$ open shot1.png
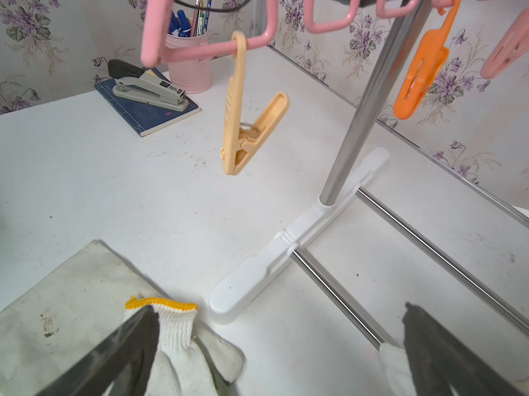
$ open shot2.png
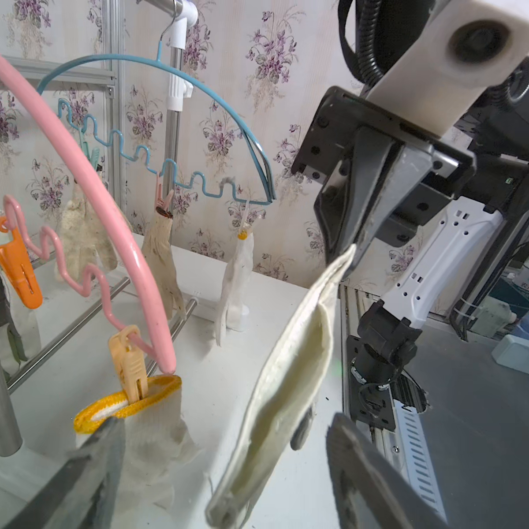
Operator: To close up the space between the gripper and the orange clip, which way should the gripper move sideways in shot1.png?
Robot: right
